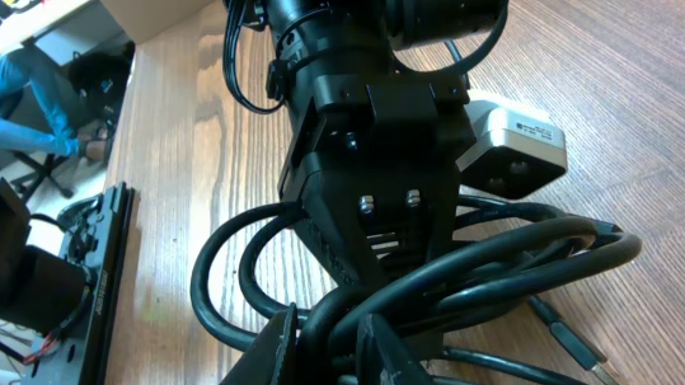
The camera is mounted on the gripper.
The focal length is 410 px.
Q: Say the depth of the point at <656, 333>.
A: 21.9cm
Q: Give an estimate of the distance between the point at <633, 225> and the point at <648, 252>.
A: 1.8cm
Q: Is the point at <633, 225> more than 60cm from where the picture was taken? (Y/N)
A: N
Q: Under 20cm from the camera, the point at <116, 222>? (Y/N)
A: N
